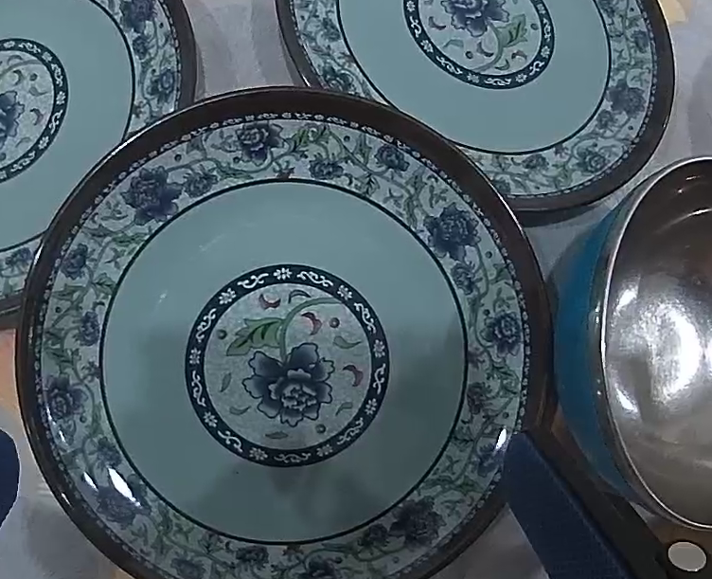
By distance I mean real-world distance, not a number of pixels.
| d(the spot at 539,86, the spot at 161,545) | 23.0 cm |
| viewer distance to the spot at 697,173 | 16.9 cm |
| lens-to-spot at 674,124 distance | 23.9 cm |
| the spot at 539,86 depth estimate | 23.1 cm |
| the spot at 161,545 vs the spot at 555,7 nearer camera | The spot at 161,545 |
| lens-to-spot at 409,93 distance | 22.2 cm |
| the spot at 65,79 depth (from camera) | 20.3 cm |
